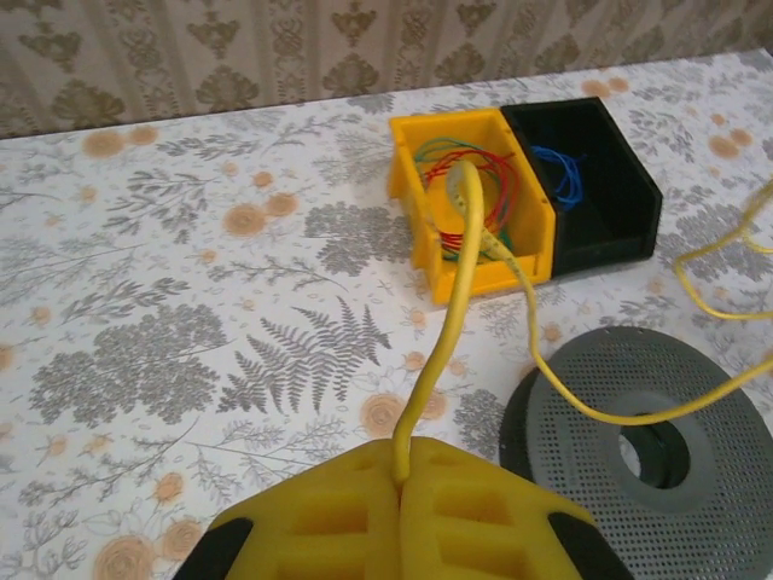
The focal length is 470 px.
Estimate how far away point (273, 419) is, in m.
0.389
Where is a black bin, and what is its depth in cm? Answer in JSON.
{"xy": [610, 228], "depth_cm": 51.6}
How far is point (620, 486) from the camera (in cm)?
33.1
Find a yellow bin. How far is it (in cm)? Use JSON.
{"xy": [481, 127], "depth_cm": 48.3}
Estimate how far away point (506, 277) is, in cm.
43.9
